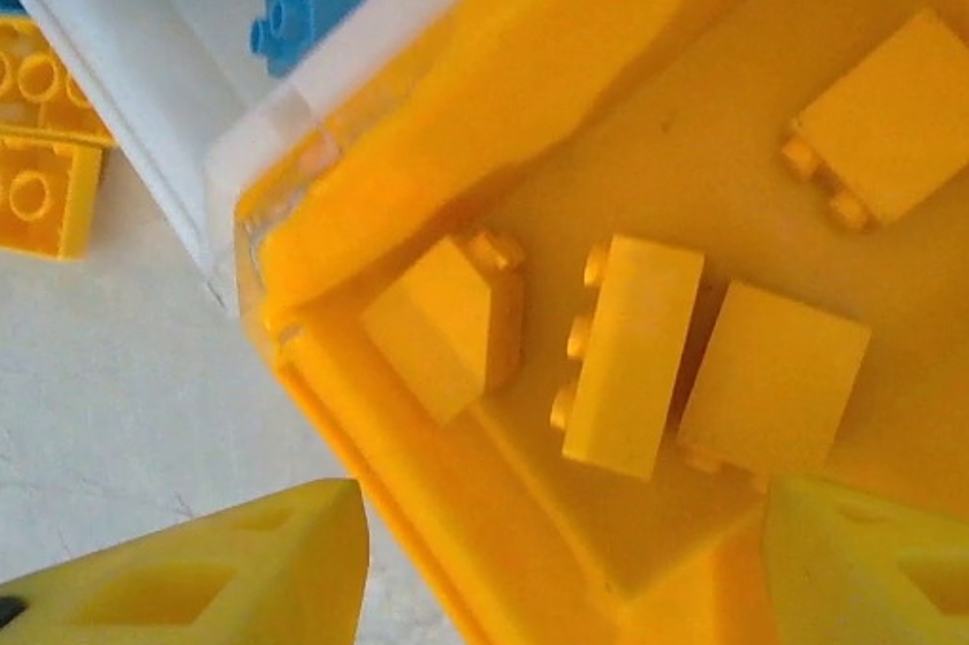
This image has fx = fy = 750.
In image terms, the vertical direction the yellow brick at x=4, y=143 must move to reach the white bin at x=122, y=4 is up.
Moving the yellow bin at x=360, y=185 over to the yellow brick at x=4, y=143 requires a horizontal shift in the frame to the left.
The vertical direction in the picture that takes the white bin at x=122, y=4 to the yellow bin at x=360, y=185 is down.
